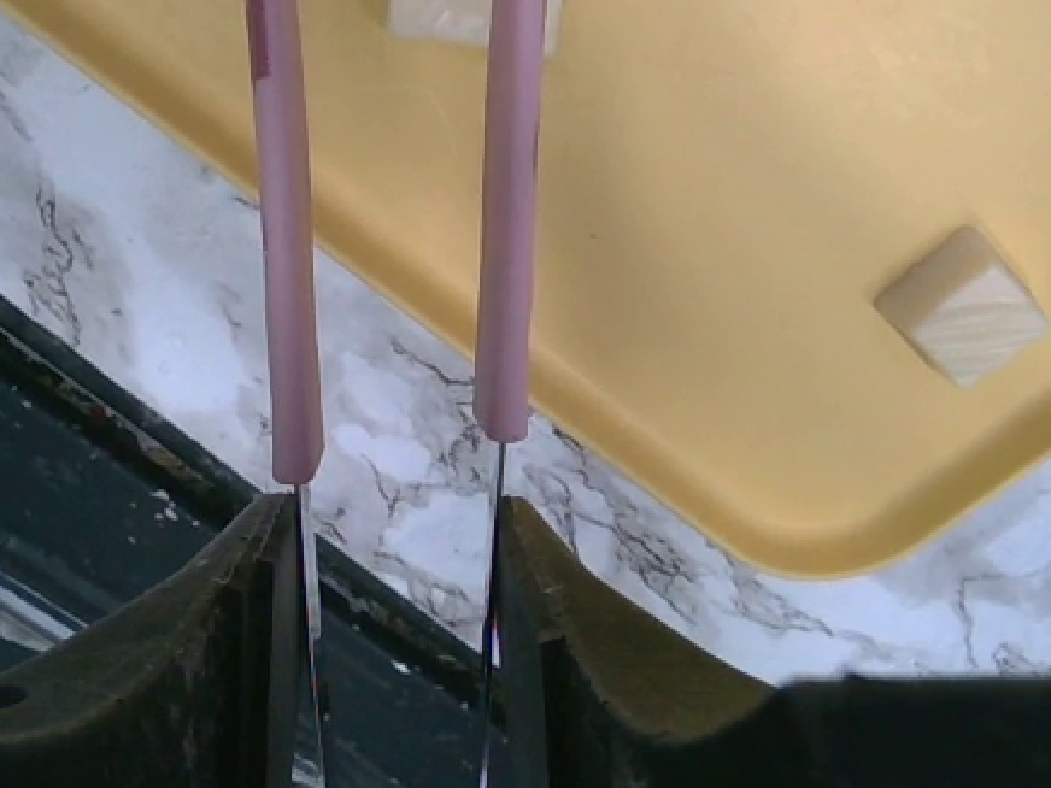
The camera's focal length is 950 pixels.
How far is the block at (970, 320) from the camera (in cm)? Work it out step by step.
Actual size: about 2.9 cm
Endpoints: (922, 262), (1005, 362)
Size in pixels = sqrt((1005 - 922)^2 + (362 - 262)^2) = 130 px
Distance from the camera = focal length * actual size / size in pixels = 950 * 2.9 / 130 = 21.2 cm
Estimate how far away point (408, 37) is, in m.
0.18
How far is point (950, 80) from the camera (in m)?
0.20
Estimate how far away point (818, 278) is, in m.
0.22
